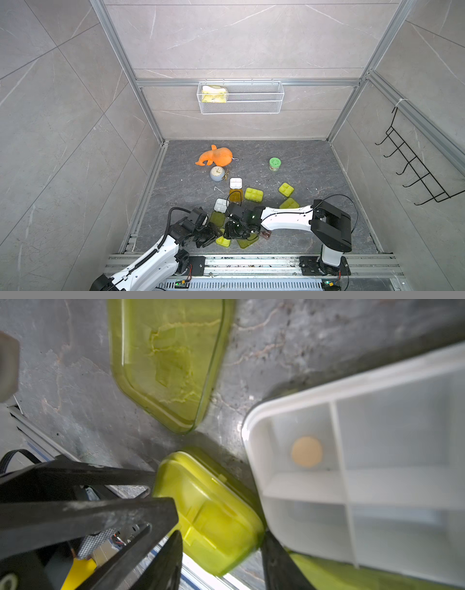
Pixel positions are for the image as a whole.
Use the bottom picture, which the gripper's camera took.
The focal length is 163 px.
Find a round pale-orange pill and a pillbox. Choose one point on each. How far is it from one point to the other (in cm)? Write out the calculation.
Round pale-orange pill: pixel (307, 451), depth: about 7.2 cm
Pillbox: pixel (208, 508), depth: about 9.1 cm
Gap across the image: about 5.5 cm
Depth gap = 9.1 - 7.2 = 1.9 cm
Distance = sqrt(gap across the image^2 + depth gap^2) = sqrt(5.5^2 + 1.9^2) = 5.8 cm
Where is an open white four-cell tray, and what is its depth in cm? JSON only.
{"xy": [352, 475], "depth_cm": 6.6}
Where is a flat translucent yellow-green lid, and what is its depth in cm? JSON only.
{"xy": [166, 362], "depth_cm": 9.4}
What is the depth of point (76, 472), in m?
0.115
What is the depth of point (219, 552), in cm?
9.6
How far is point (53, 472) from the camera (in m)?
0.109
